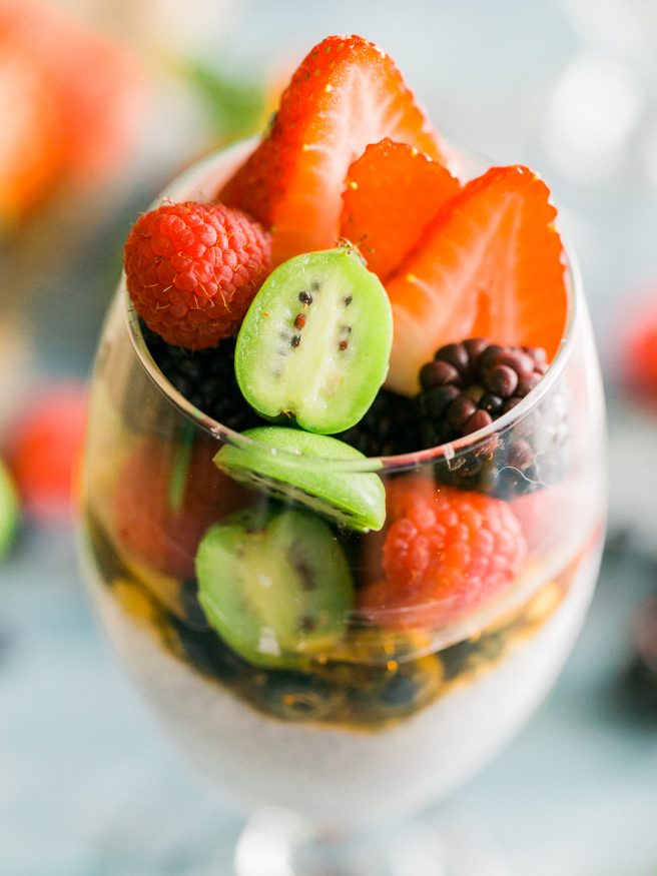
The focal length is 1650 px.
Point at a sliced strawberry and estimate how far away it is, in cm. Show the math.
Location: (325, 142)
Edges: (265, 224), (386, 54)
Span in pixels = sqrt((386 - 265)**2 + (224 - 54)**2) = 209 px
True span ~ 3.2 cm
Distance = focal length * true span / span in pixels = 1650 * 3.2 / 209 = 25.3 cm
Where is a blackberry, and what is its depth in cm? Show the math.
Location: (483, 401)
Edges: (445, 347), (537, 486)
Span in pixels = sqrt((537 - 445)**2 + (486 - 347)**2) = 167 px
True span ~ 2.4 cm
Distance = focal length * true span / span in pixels = 1650 * 2.4 / 167 = 23.7 cm
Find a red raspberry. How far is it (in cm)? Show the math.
Location: (442, 556)
Edges: (372, 620), (502, 502)
Span in pixels = sqrt((502 - 372)**2 + (620 - 502)**2) = 176 px
True span ~ 2.5 cm
Distance = focal length * true span / span in pixels = 1650 * 2.5 / 176 = 23.4 cm
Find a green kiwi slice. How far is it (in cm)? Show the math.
Location: (315, 341)
Edges: (293, 419), (344, 247)
Span in pixels = sqrt((344 - 293)**2 + (419 - 247)**2) = 179 px
True span ~ 2.5 cm
Distance = focal length * true span / span in pixels = 1650 * 2.5 / 179 = 23.0 cm
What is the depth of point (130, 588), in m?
0.265
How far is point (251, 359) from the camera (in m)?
0.231
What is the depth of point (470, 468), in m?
0.236
